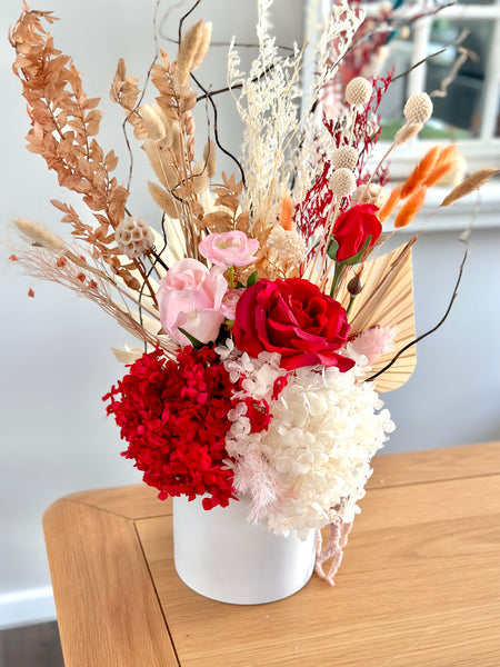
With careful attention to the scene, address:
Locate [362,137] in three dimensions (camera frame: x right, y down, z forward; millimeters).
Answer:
(118, -205, 709)

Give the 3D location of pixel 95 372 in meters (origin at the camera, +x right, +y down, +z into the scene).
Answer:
(-0.31, 0.08, 1.36)

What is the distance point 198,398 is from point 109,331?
28.9 inches

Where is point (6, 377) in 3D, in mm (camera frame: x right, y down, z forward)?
(-470, 85, 1306)

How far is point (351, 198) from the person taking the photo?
29.0 inches

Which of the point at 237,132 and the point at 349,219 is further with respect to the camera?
the point at 237,132

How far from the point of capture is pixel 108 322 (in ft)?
4.37

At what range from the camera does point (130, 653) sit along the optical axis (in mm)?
715

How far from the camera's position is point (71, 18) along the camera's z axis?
44.4 inches

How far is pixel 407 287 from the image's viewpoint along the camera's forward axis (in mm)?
783

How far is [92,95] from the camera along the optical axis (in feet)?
3.81

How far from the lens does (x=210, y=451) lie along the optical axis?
65 cm

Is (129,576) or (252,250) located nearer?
(252,250)

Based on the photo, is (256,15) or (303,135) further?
(256,15)

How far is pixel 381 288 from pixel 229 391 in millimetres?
220

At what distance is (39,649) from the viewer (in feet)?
4.89

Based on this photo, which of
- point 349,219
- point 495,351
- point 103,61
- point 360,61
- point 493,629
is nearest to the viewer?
point 349,219

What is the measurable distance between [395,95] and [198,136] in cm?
60

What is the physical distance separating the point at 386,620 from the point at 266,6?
664 mm

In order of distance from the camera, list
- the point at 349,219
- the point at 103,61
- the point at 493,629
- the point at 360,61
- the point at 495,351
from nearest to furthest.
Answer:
the point at 349,219 < the point at 493,629 < the point at 103,61 < the point at 360,61 < the point at 495,351

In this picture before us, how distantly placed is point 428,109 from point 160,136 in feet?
0.85

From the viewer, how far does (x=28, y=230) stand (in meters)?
0.65

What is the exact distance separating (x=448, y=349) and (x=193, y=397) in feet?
3.78
